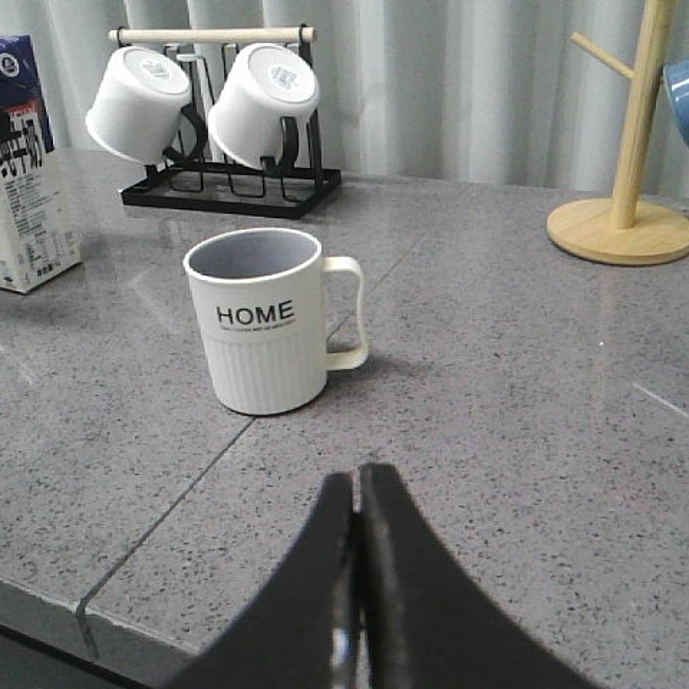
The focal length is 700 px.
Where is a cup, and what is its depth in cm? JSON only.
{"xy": [277, 315], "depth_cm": 40.8}
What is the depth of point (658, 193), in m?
0.771
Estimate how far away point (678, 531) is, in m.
0.349
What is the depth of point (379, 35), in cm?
78.6
